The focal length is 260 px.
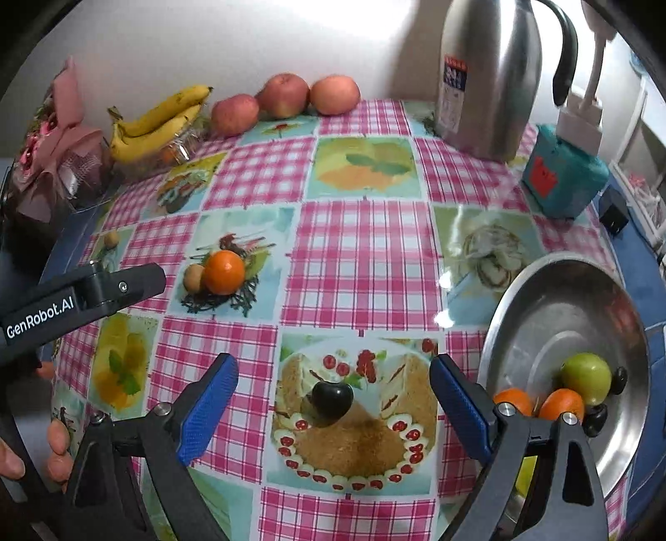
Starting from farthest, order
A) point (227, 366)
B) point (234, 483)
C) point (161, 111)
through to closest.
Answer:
1. point (161, 111)
2. point (234, 483)
3. point (227, 366)

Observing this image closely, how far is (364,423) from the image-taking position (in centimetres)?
15.1

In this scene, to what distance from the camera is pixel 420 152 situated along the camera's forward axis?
0.255 metres

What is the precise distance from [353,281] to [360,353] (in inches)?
2.17

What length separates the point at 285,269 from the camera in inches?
8.23

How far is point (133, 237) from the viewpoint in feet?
0.871

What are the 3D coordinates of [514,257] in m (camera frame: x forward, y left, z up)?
(0.186, -0.164, 0.026)

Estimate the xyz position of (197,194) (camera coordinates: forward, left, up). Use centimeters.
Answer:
(27.2, 16.8, 11.4)

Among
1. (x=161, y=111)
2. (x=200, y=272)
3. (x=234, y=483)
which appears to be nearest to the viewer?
(x=234, y=483)

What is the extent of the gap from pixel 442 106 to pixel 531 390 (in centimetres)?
31.3

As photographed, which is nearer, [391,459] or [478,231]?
[391,459]

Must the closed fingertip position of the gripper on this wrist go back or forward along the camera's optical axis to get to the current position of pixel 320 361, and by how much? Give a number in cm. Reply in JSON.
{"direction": "forward", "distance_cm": 4.4}

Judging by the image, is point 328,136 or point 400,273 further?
point 328,136

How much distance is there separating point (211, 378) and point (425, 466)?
0.145m

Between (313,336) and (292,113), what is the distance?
330 millimetres

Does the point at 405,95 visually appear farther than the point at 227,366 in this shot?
Yes

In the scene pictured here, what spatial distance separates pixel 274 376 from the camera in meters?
0.173

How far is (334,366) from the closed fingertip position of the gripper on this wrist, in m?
0.046

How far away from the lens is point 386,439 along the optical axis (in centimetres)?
14.4

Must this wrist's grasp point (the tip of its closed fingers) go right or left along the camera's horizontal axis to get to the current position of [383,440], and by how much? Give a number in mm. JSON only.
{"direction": "right", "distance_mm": 33}

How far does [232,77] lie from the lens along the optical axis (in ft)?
0.981

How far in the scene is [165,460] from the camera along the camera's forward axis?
4.5 cm

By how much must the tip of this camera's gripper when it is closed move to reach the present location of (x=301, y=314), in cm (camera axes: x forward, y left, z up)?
(6.1, 2.4, 1.5)

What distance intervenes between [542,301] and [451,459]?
0.145 meters

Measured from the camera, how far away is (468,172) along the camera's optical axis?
0.235 metres

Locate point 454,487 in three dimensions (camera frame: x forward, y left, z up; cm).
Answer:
(12.0, -8.4, -13.8)

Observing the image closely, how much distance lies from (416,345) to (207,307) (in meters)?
0.172
